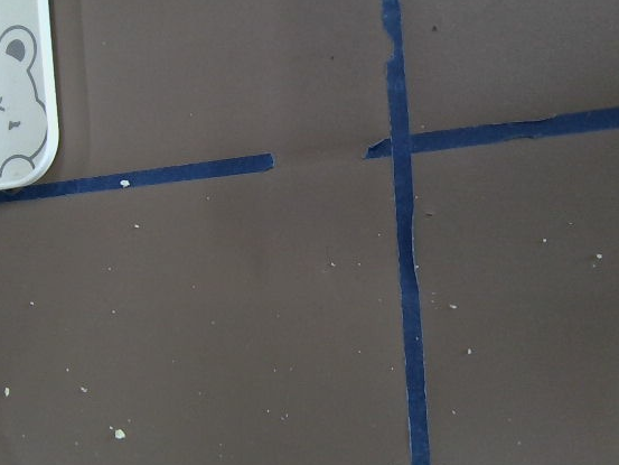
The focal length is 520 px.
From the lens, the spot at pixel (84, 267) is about thirty-four centimetres away.
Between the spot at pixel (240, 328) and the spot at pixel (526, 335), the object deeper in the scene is the spot at pixel (240, 328).
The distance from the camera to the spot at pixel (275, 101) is thirty centimetres.
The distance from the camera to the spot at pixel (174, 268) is thirty-two centimetres.
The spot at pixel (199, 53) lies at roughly thirty-one centimetres from the camera.
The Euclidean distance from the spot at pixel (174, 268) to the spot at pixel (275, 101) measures twelve centimetres.
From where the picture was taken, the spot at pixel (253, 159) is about thirty centimetres away.
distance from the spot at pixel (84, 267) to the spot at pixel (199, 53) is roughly sixteen centimetres
